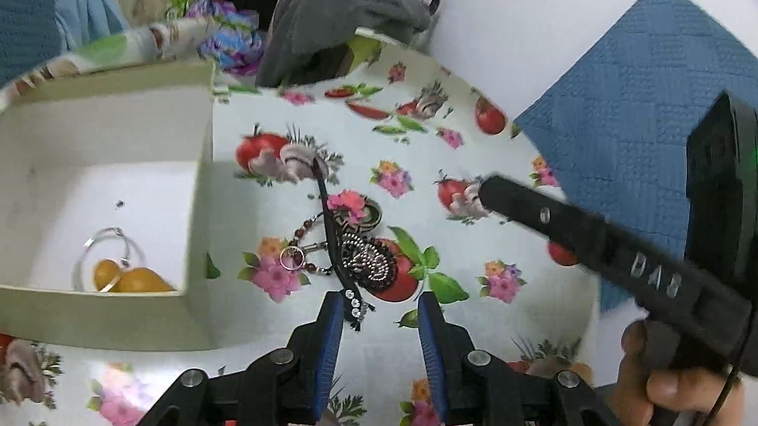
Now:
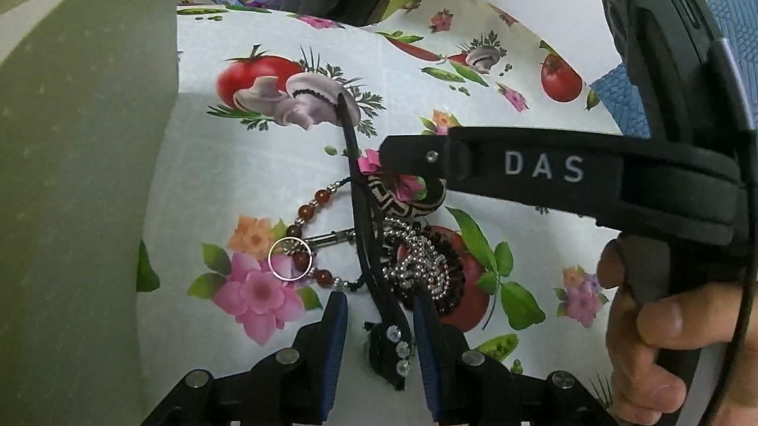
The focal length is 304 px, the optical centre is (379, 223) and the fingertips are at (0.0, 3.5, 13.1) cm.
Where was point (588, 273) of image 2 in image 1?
[507, 264]
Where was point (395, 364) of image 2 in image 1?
[351, 310]
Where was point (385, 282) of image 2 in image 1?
[346, 269]
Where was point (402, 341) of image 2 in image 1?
[354, 298]
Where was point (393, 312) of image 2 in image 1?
[349, 284]
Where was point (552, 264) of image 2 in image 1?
[475, 260]
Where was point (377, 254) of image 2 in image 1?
[340, 255]
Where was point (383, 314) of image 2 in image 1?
[345, 286]
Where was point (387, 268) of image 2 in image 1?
[346, 262]
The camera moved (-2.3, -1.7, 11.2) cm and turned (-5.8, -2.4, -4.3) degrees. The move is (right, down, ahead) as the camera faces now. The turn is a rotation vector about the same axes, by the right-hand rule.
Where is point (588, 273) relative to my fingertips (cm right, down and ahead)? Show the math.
Match in image 1: (507, 264)
Lens distortion: too large to triangulate
Estimated depth ≈ 22.0 cm
Right of the camera ≈ 18.5 cm
Down from the camera ≈ 4.4 cm
From the fingertips = (right, down, depth) − fingertips = (18.5, 4.4, 22.0) − (0.0, 3.5, 13.1) = (18.5, 0.9, 8.9) cm
Between the fingers? no
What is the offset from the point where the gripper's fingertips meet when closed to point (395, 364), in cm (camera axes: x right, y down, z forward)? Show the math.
Match in image 1: (351, 310)
Lens distortion: small
Corrected for the turn = (351, 310) rotated by (5.8, 2.4, 4.3) degrees = (359, 276)
Parallax in y = 276 − 364 = -88 px
Pixels from centre = 276 − 223 = 53 px
Depth = (focal length × move down − pixels from centre × move ahead) / parallax = (304 × (-1.7) − 53 × 11.2) / (-88) = (-516.8 − 593.6) / (-88) = -1110.4 / (-88) = 12.6 cm
Right of the camera ≈ 0.7 cm
Down from the camera ≈ 6.3 cm
From the fingertips = (right, down, depth) − fingertips = (0.7, 6.3, 12.6) − (0.0, 3.5, 13.1) = (0.7, 2.8, -0.5) cm
Between the fingers? no
